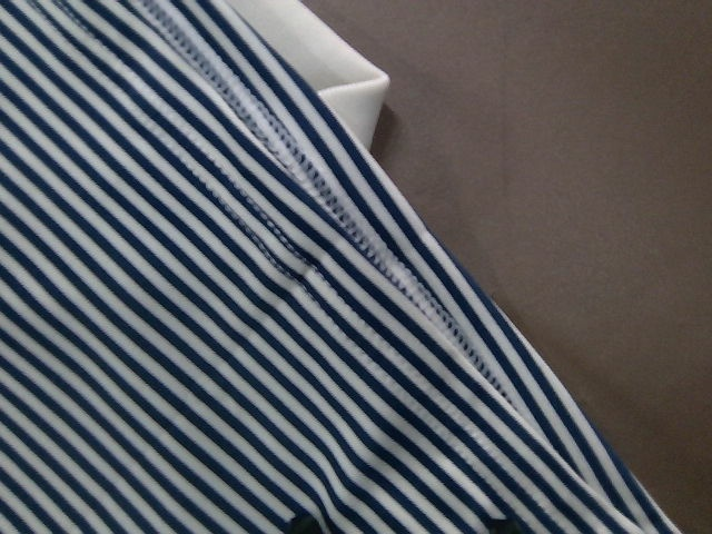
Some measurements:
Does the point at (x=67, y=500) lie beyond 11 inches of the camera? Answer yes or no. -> no
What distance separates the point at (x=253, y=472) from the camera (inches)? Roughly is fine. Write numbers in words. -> five inches
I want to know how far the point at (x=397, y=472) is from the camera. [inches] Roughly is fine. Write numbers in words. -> five inches
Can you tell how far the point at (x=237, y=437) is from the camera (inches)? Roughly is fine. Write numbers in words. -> six inches
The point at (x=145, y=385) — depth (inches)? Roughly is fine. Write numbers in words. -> six inches
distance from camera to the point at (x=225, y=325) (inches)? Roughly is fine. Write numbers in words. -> six inches
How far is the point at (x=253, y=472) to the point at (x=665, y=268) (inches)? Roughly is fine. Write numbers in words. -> five inches
